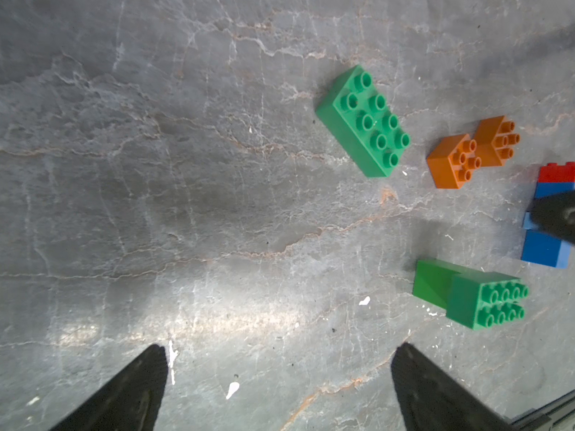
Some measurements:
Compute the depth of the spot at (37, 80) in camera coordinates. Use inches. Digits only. 3.8
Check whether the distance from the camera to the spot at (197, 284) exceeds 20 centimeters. No.
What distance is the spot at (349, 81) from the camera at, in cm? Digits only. 14.7
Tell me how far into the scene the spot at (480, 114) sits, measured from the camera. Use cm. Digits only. 24.7
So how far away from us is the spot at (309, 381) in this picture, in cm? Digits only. 18.1
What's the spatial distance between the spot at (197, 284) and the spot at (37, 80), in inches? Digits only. 4.4
